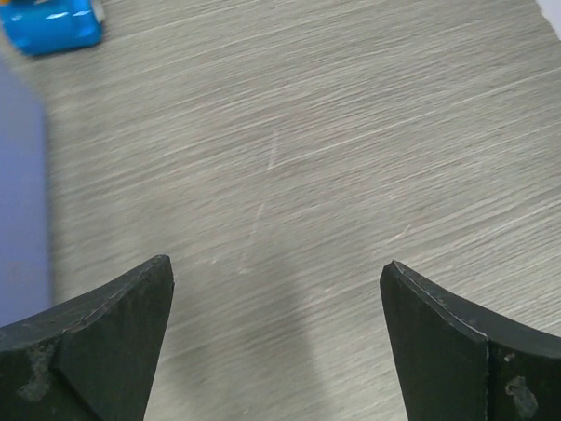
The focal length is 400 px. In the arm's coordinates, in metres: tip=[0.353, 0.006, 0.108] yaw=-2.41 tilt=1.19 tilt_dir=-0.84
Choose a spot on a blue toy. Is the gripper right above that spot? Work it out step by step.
Blue toy: pixel (47, 25)
Going straight down, the gripper lands at: (276, 301)
Error right in the picture ≈ -0.144 m
Error up in the picture ≈ 0.163 m
Picture right, in the arm's axes = (cos(yaw), sin(yaw)) = (cos(-2.41), sin(-2.41)) = (-0.744, -0.668)
Picture up, in the arm's axes = (-sin(yaw), cos(yaw)) = (0.668, -0.744)
Move = error right × picture right + error up × picture up = -0.144 × (-0.744, -0.668) + 0.163 × (0.668, -0.744) = (0.216, -0.025) m
Goal = tip + move = (0.353, 0.006) + (0.216, -0.025) = (0.569, -0.019) m
Length of the move = √(0.216² + (-0.025)²) = 0.217 m
Lined up (within 0.02 m)? 0.217 ≥ 0.02, so no
